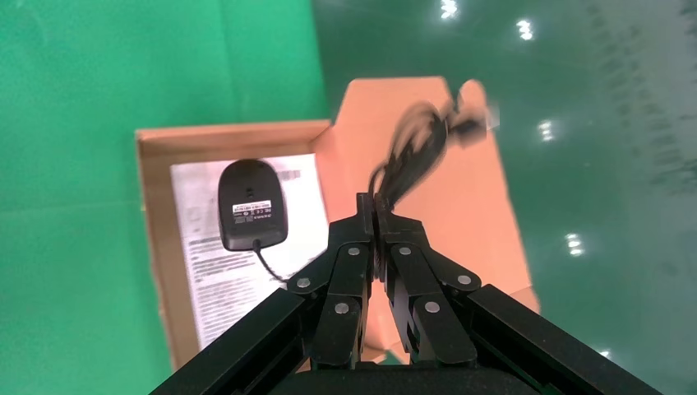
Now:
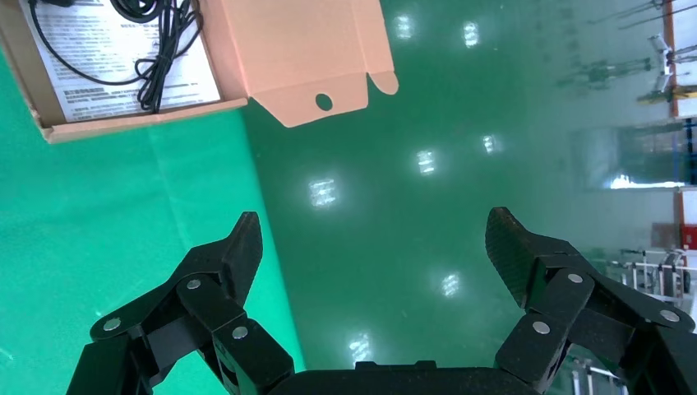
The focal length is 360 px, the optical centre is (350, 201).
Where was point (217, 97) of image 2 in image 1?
hidden
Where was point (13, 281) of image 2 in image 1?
out of view
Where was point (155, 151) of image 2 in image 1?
out of view
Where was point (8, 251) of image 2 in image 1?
out of view
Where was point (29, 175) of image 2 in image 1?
out of view
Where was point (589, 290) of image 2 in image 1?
on the gripper
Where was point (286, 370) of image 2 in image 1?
on the gripper
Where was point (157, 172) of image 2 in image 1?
out of view
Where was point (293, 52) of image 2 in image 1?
hidden
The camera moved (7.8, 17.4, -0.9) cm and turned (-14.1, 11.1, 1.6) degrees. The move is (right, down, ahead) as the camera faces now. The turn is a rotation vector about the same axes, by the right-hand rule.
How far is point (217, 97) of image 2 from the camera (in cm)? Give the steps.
Same point in image 1: hidden, so can't triangulate
Depth by eye ≈ 41.2 cm
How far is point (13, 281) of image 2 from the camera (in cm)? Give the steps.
Same point in image 1: out of view, so can't triangulate
Depth by eye ≈ 29.6 cm
